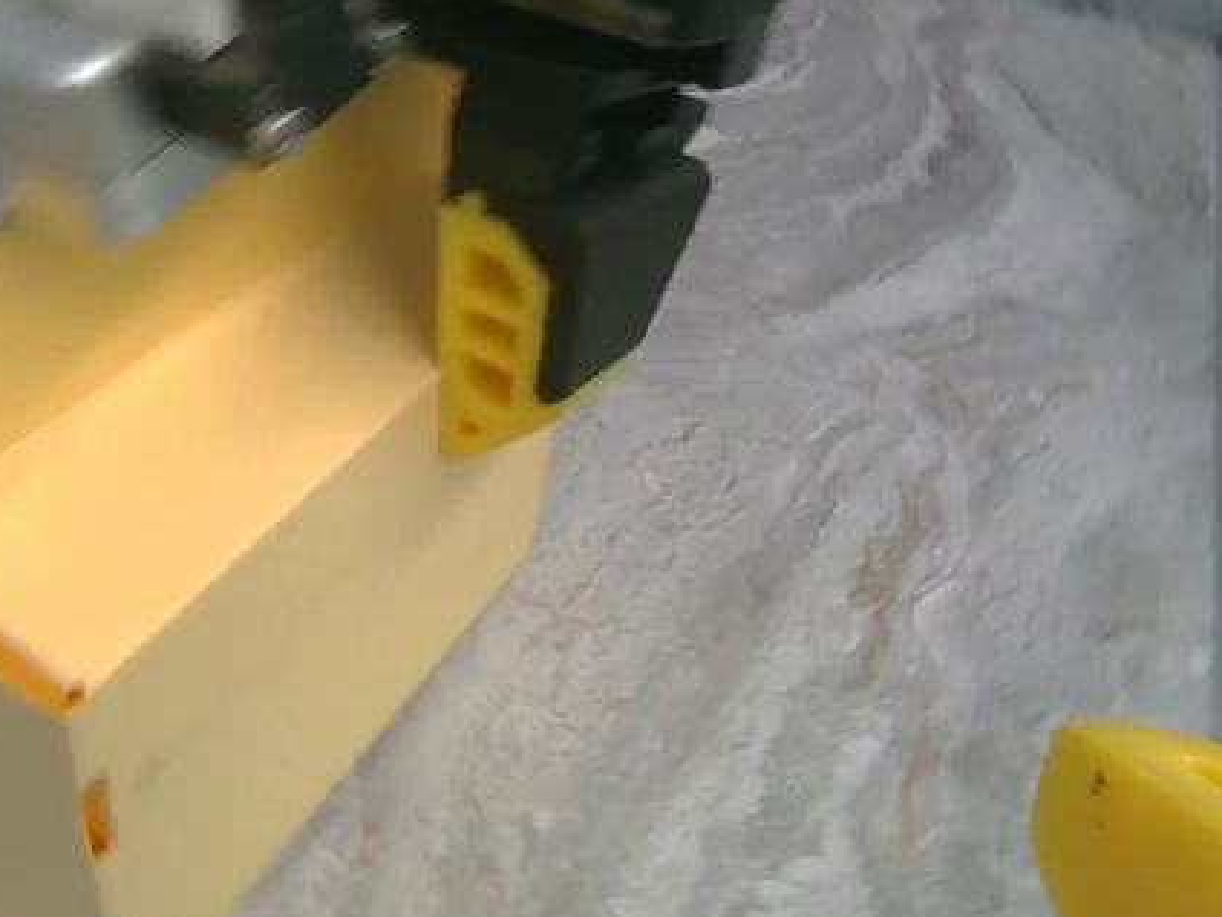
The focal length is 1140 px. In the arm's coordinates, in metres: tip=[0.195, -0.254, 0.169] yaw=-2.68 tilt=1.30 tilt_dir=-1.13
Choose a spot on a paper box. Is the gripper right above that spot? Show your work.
Paper box: pixel (211, 534)
Going straight down, the gripper lands: below the image
Offset right in the image ≈ -0.035 m
Offset up in the image ≈ 0.061 m
Image right, in the arm's axes = (cos(yaw), sin(yaw)) = (cos(-2.68), sin(-2.68)) = (-0.895, -0.445)
Image up, in the arm's axes = (-sin(yaw), cos(yaw)) = (0.445, -0.895)
Move = offset right × image right + offset up × image up = -0.035 × (-0.895, -0.445) + 0.061 × (0.445, -0.895) = (0.058, -0.039) m
Target = tip + move = (0.195, -0.254) + (0.058, -0.039) = (0.253, -0.293) m
Distance to move = √(0.058² + (-0.039)²) = 0.070 m
Lined up (within 0.02 m)? 0.070 ≥ 0.02, so no
